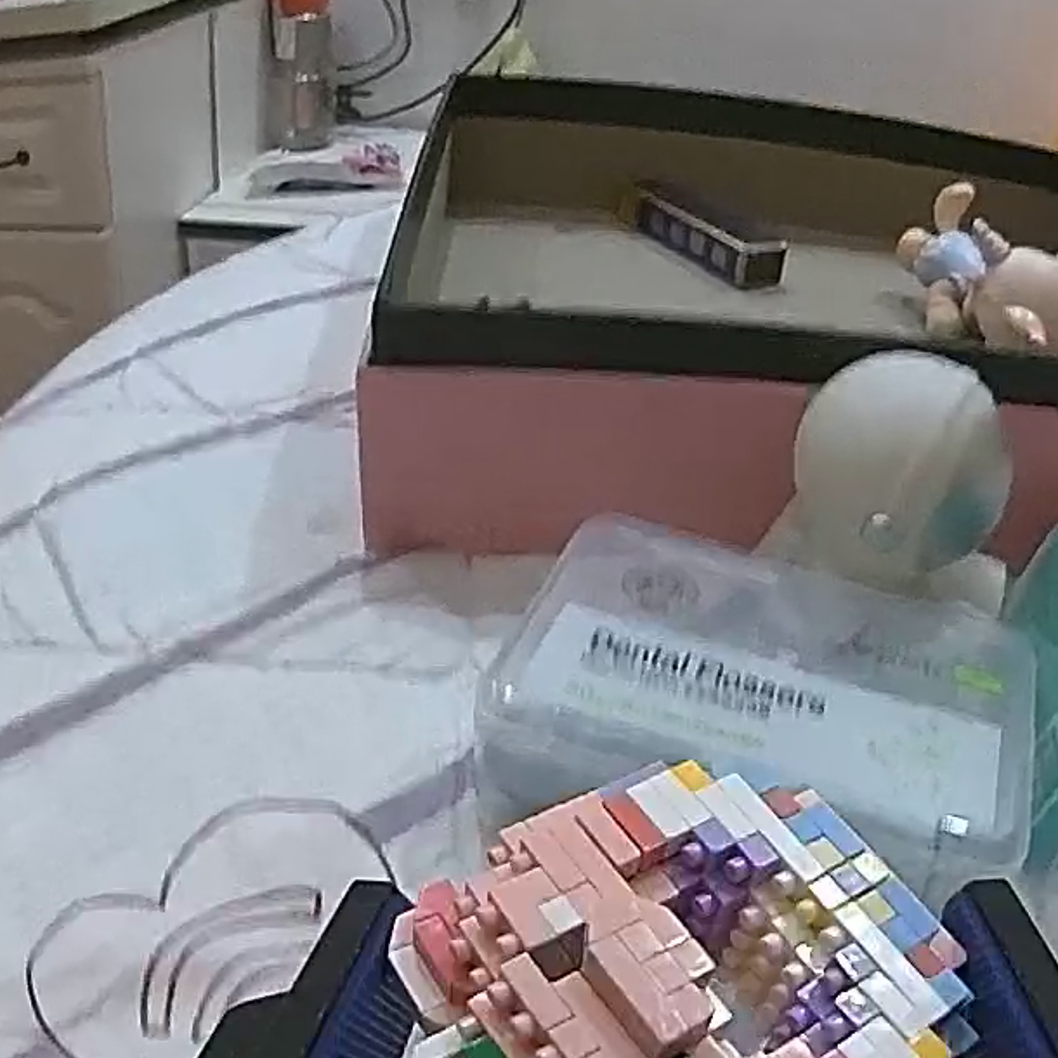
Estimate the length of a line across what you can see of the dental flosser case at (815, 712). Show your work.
Actual size ≈ 8.9 cm
Edge pixels: (499, 654), (1034, 753)
Apparent size = √((1034 - 499)² + (753 - 654)²) = 544 px
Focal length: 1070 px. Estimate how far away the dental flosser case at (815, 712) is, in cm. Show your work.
Depth = focal length · actual size / apparent size = 1070 · 8.9 / 544 = 17.5 cm
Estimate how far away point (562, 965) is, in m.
0.099
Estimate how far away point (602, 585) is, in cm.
18.5
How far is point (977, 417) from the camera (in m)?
0.196
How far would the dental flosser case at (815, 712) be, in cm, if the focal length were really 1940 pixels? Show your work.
Depth = focal length · actual size / apparent size = 1940 · 8.9 / 544 = 31.7 cm
